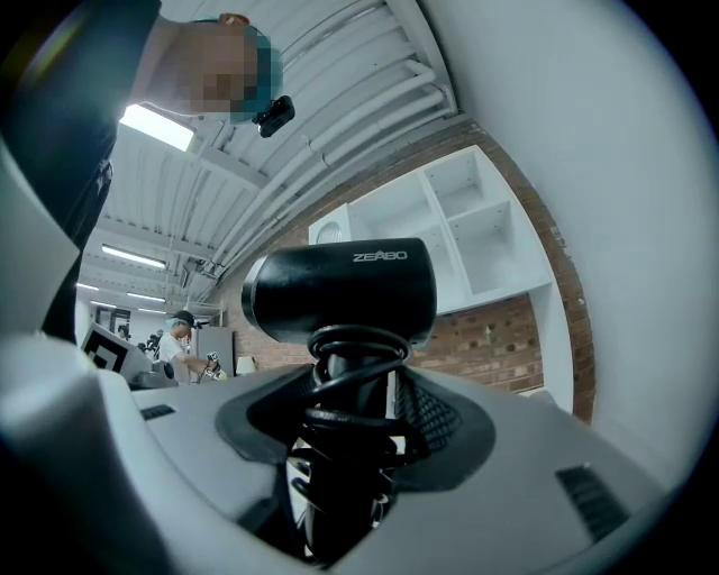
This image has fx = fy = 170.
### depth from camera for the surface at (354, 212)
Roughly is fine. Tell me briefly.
Looking through the camera, the surface at (354, 212) is about 92 centimeters away.

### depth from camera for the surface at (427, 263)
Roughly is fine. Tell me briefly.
Looking through the camera, the surface at (427, 263) is about 10 centimeters away.

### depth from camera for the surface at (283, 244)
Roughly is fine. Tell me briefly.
Looking through the camera, the surface at (283, 244) is about 180 centimeters away.

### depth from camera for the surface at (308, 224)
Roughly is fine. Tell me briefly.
Looking through the camera, the surface at (308, 224) is about 161 centimeters away.

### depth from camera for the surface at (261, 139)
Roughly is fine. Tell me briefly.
Looking through the camera, the surface at (261, 139) is about 115 centimeters away.

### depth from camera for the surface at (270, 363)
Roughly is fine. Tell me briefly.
Looking through the camera, the surface at (270, 363) is about 157 centimeters away.

